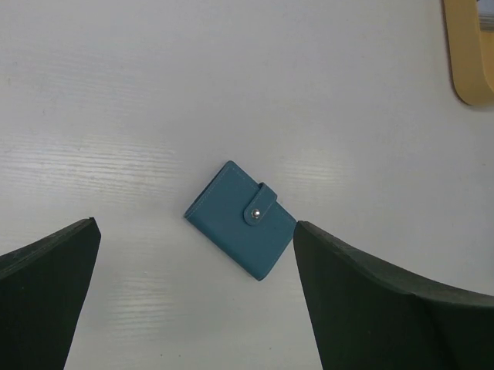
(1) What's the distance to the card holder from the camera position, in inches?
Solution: 13.1
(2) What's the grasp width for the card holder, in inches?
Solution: 4.1
